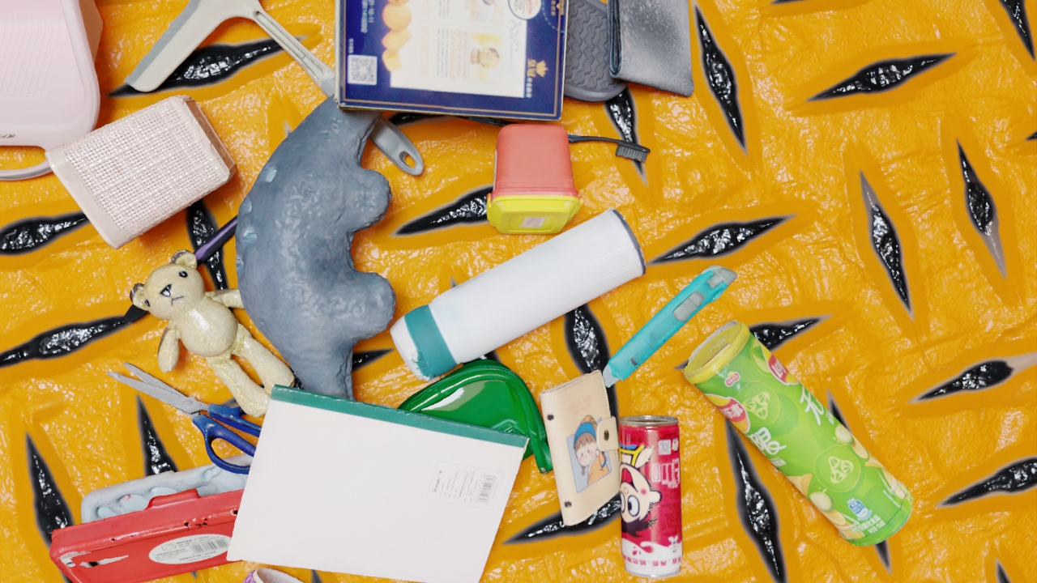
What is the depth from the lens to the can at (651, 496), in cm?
65.6
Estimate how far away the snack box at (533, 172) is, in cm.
64.8
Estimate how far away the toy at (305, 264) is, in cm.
62.7
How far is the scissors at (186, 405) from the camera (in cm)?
65.3
